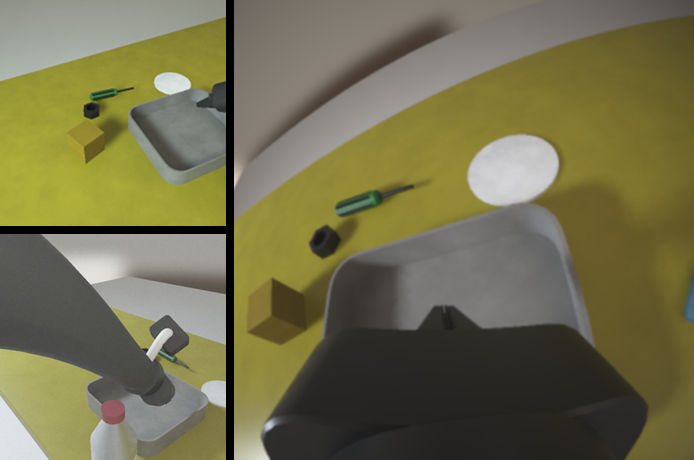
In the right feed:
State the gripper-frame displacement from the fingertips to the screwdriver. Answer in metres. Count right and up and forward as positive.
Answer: [-0.090, 0.056, 0.203]
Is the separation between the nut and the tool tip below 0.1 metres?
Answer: Nope
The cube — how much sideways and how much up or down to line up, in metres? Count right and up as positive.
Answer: [-0.180, -0.063]
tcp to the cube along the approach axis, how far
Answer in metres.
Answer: 0.106
